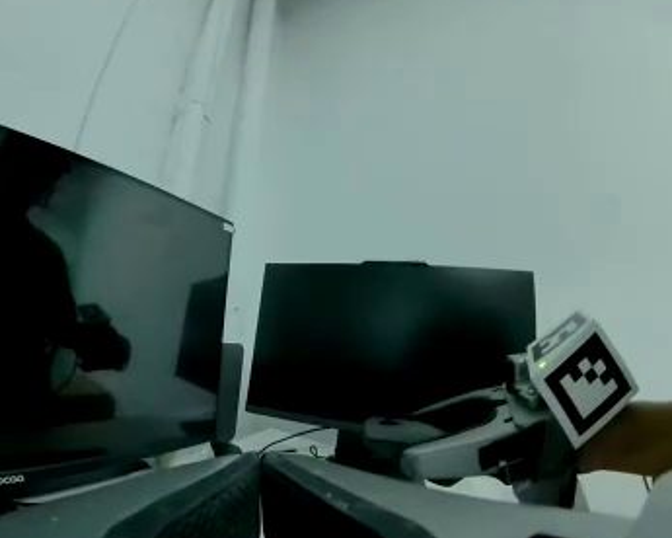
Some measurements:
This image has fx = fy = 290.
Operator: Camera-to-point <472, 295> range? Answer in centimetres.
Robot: 55.2 cm
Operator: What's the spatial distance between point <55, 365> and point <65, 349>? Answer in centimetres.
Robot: 2.0 cm
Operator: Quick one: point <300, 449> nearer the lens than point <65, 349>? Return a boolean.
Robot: False
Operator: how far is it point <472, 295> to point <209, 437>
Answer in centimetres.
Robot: 52.3 cm
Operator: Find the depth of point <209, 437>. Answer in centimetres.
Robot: 38.0 cm
